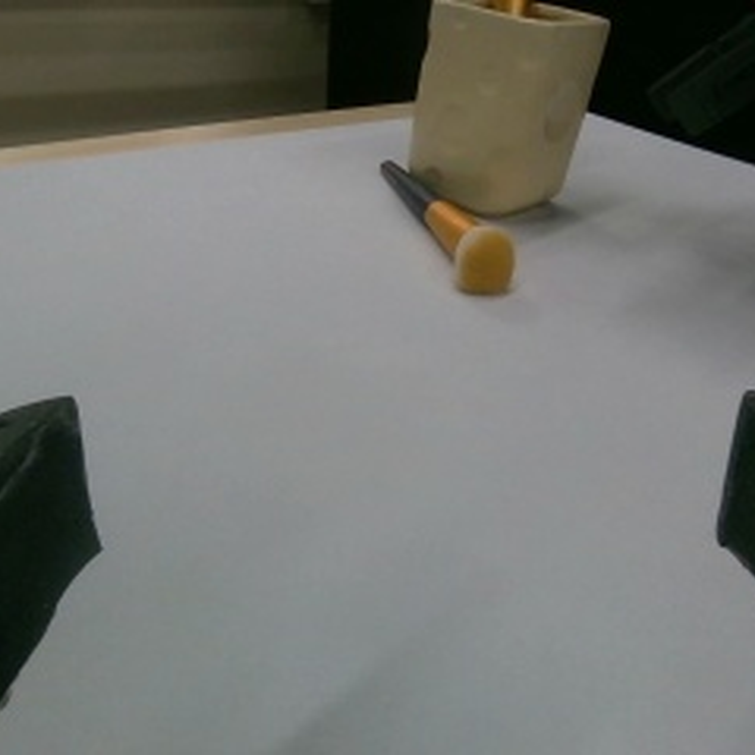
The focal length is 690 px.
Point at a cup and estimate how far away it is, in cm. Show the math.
Pixel: (504, 105)
Edges: (419, 93), (581, 120)
Size in the image = √((581 − 419)² + (120 − 93)²) = 164 px
Physical size ≈ 9.5 cm
Depth = focal length × physical size / size in the image = 690 × 9.5 / 164 = 40.0 cm
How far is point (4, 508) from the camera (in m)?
0.073
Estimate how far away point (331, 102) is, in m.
1.459
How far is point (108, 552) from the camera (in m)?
0.185
